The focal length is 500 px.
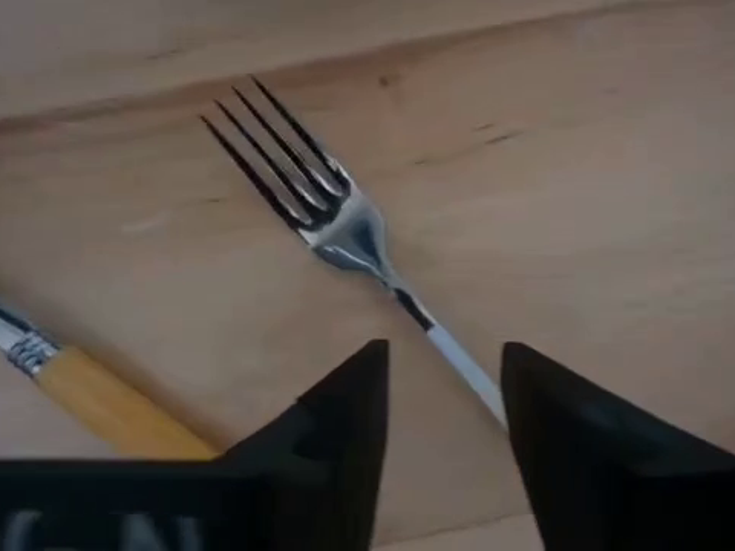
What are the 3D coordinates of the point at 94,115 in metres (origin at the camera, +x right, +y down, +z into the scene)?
(-0.076, -0.045, 0.144)

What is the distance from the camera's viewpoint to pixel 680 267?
14.5cm

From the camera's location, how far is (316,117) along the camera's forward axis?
144 mm

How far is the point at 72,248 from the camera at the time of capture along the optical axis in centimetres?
14.6

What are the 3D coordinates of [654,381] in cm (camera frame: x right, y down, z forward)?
(8.9, 3.3, 14.7)

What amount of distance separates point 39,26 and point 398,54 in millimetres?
99

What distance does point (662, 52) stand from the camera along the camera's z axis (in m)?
0.142

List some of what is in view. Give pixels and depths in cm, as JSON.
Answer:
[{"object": "fork", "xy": [349, 244], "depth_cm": 14.5}, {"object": "spoon", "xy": [5, 331], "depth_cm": 14.5}]

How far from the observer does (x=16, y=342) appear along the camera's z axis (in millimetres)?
144

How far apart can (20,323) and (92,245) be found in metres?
0.029

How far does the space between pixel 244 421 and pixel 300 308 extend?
0.037 metres

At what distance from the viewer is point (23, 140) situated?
0.144 meters

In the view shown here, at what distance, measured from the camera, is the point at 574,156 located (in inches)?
5.66

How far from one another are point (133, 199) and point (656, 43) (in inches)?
6.29

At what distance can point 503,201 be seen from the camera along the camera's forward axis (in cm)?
14.5
